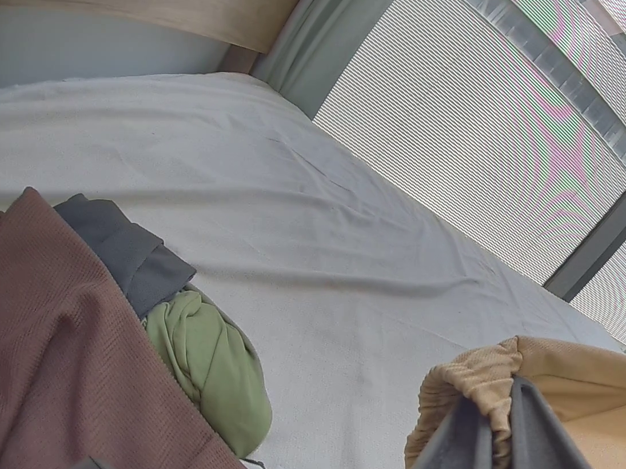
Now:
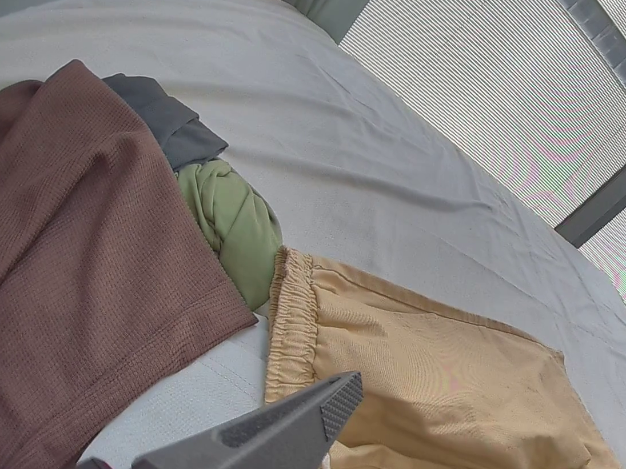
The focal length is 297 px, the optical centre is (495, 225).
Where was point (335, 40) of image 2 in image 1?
[309, 116]
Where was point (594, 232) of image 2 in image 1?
[586, 281]
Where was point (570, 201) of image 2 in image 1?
[557, 252]
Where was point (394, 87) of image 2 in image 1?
[371, 158]
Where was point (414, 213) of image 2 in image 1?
[400, 307]
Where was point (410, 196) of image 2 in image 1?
[394, 286]
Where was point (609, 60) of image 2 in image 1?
[577, 105]
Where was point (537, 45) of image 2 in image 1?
[509, 105]
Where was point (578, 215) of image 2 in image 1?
[568, 266]
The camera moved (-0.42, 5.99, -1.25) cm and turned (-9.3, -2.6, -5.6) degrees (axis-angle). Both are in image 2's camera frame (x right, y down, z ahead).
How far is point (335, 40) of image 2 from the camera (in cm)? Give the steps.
Same point in image 1: (309, 116)
Lens distortion: too large to triangulate
Depth: about 83.5 cm
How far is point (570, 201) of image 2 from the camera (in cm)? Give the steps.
Same point in image 1: (557, 252)
Lens distortion: small
Corrected for the turn = (557, 252) rotated by (9.3, 2.6, 5.6) degrees = (570, 210)
Parallax in y = 210 - 201 = 9 px, too small to triangulate
Depth: about 149.5 cm
